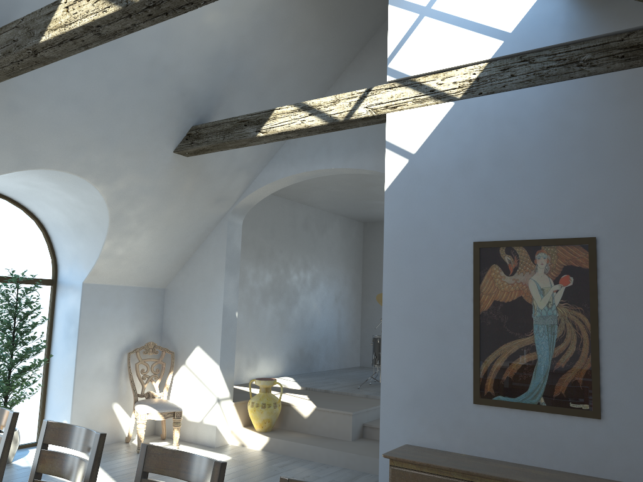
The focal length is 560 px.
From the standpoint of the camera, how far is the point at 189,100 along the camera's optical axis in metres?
5.14

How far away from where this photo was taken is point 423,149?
3.99 meters

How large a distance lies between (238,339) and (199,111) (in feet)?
13.2

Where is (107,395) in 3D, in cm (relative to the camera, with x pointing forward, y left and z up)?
(638, 245, -177)

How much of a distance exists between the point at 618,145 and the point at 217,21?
324 cm

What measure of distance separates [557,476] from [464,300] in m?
1.15

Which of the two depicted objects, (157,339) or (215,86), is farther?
(157,339)

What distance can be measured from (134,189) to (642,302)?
4503 millimetres

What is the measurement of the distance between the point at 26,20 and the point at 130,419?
15.6ft

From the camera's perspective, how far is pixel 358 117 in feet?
14.3

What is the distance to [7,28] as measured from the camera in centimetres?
352

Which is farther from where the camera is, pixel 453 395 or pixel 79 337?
pixel 79 337

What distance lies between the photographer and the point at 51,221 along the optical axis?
6.20 metres

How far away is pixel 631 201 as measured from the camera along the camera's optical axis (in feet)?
10.6

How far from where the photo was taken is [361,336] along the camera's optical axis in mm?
11321

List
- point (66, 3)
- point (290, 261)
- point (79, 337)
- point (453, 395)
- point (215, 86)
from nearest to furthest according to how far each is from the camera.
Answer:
point (66, 3) < point (453, 395) < point (215, 86) < point (79, 337) < point (290, 261)

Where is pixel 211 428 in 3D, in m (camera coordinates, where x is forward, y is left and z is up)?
(6.42, 1.26, -2.17)

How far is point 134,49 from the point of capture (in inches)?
175

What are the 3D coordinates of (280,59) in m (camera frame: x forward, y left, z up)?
(5.40, 0.40, 1.76)

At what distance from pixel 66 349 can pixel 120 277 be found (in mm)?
977

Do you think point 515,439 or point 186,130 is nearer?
point 515,439

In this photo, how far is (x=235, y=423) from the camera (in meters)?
6.67

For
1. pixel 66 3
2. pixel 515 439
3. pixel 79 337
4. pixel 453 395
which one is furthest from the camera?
pixel 79 337
